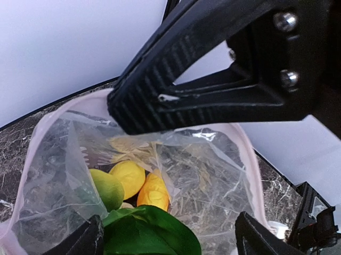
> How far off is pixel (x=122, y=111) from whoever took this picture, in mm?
59
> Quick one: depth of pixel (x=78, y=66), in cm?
47.1
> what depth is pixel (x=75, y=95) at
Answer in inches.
19.7
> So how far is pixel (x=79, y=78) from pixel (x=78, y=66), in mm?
40
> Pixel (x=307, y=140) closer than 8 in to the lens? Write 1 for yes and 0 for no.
0
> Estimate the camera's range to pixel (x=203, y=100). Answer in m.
0.065
